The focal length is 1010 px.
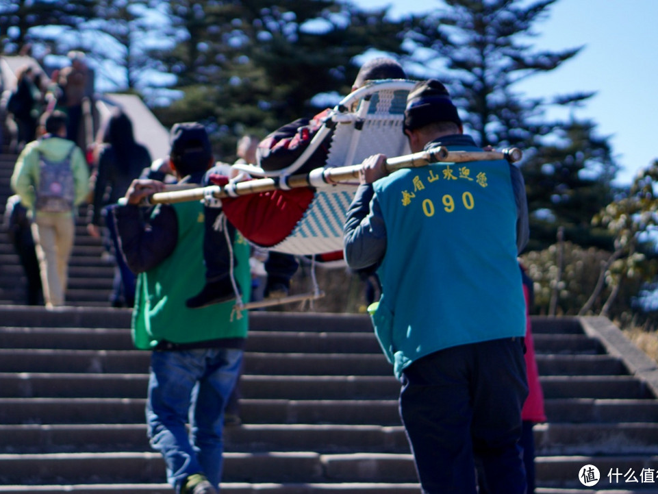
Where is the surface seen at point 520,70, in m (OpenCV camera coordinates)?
(5.16, -4.76, 27.21)

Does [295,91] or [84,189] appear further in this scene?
[295,91]

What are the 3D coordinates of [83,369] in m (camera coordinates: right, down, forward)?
(-2.00, 1.00, 8.22)

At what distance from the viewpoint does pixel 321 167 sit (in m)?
4.49

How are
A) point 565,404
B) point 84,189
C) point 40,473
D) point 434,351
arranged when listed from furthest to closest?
point 84,189 > point 565,404 > point 40,473 > point 434,351

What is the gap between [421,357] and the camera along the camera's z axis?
366cm

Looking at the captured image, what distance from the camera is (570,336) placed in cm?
974

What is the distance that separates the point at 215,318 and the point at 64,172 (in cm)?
507

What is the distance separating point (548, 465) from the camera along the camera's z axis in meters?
7.45

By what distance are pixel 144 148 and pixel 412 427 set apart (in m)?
8.25

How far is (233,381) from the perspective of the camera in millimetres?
5190

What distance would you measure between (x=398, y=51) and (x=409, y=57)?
1.87 ft

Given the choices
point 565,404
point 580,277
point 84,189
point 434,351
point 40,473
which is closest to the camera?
point 434,351

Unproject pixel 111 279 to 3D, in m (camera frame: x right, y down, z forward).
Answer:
(-2.79, 0.41, 12.94)

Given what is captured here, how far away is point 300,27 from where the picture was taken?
2670 cm

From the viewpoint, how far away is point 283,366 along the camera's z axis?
862 cm

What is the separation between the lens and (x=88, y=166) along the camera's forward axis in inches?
563

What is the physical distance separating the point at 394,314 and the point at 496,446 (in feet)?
2.03

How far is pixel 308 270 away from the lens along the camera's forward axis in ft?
54.8

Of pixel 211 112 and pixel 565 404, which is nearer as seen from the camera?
pixel 565 404

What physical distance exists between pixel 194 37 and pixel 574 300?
21818 millimetres

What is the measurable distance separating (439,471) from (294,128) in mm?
1854

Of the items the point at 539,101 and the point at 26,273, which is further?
the point at 539,101
